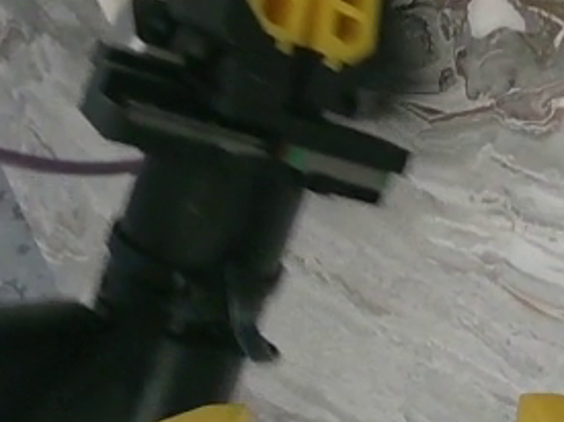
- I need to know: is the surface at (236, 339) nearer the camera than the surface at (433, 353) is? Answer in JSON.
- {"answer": true}
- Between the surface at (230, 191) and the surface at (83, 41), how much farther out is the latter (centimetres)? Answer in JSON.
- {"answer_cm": 22.4}
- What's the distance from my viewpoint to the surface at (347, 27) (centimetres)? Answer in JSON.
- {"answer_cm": 25.4}
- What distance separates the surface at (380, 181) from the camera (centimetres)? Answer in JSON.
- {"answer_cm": 26.1}
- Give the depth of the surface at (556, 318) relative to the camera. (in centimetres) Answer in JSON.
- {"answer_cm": 28.7}
